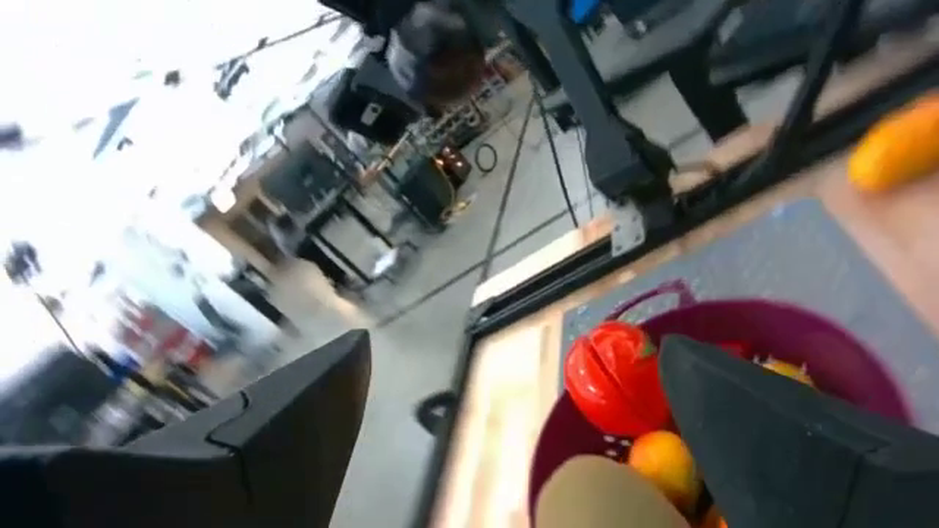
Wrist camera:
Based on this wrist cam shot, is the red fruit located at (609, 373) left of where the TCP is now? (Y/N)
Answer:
N
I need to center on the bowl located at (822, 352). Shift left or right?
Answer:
My answer: right.
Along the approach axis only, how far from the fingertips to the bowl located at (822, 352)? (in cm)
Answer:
8 cm forward.
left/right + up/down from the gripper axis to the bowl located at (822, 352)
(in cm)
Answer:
The alignment correction needed for the bowl located at (822, 352) in the tool frame is 13 cm right and 4 cm down.
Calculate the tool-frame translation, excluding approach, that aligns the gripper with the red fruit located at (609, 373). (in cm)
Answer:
It's 5 cm right and 6 cm down in the gripper's frame.
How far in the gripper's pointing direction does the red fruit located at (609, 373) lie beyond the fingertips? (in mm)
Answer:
92 mm forward.
